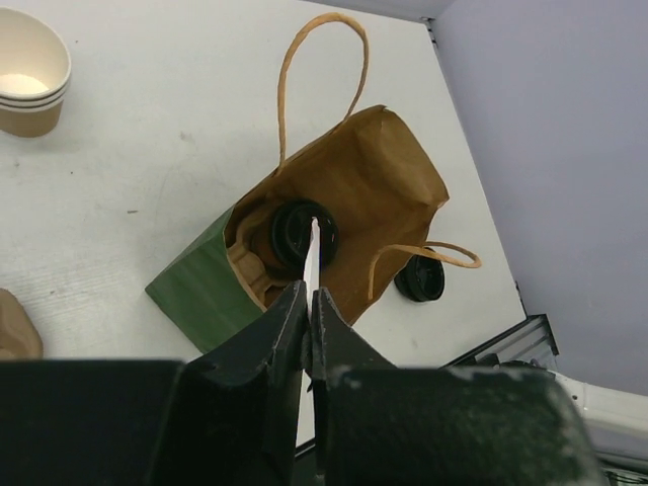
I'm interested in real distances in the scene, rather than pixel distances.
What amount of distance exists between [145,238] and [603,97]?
2.653 feet

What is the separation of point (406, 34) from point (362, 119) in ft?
2.009

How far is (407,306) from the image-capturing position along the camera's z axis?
0.681 meters

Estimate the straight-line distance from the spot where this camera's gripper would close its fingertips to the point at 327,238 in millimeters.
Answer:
315

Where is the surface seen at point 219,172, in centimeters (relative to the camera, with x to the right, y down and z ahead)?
(-14.3, -10.4, 55.5)

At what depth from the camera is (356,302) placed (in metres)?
0.326

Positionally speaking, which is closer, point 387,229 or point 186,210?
point 387,229

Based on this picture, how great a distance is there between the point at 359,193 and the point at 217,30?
1.215ft

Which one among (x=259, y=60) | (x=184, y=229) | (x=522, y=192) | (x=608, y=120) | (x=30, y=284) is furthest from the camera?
(x=522, y=192)

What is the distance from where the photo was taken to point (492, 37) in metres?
0.856

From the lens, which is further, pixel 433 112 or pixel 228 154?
pixel 433 112

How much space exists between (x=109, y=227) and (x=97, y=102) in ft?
0.527

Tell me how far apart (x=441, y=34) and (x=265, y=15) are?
0.495m

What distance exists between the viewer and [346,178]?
0.456 meters

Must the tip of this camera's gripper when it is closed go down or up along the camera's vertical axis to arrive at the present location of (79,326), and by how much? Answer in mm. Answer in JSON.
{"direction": "down", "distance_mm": 68}

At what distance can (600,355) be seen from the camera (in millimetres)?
808

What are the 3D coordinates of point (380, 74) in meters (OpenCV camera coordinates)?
(0.115, -0.343, 0.785)

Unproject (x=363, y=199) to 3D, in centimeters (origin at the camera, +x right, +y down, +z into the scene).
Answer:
(4.9, -5.5, 46.3)

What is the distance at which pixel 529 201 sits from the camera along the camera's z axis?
85.9cm

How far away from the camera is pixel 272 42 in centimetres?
66.0

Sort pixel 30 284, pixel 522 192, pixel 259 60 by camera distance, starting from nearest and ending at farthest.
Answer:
pixel 30 284 → pixel 259 60 → pixel 522 192

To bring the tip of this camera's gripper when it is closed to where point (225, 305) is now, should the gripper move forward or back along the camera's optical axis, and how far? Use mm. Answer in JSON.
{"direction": "forward", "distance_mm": 172}

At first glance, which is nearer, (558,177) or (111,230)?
(111,230)

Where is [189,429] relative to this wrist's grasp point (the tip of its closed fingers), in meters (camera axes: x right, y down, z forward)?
(-0.006, -0.001, -0.115)

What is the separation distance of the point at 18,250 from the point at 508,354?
821 millimetres

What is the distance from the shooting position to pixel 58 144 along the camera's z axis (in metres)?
0.456

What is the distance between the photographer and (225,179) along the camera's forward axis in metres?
0.557
